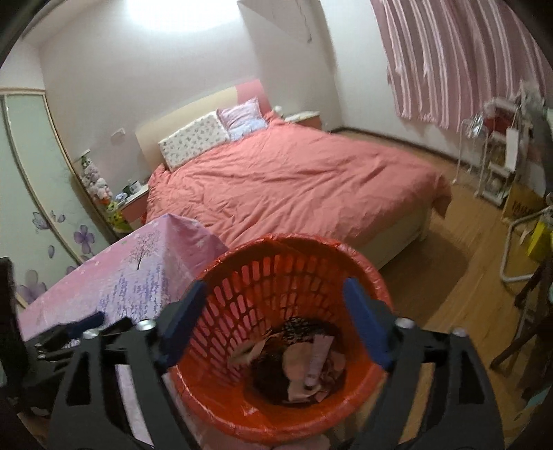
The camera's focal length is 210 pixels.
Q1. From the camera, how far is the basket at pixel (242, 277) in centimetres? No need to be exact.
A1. About 36 centimeters from the camera.

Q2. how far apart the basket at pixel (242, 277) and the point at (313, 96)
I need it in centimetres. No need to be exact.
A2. roughly 288 centimeters

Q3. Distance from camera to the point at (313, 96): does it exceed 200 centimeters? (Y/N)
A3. Y.

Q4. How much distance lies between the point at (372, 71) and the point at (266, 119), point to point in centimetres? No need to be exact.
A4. roughly 145 centimeters

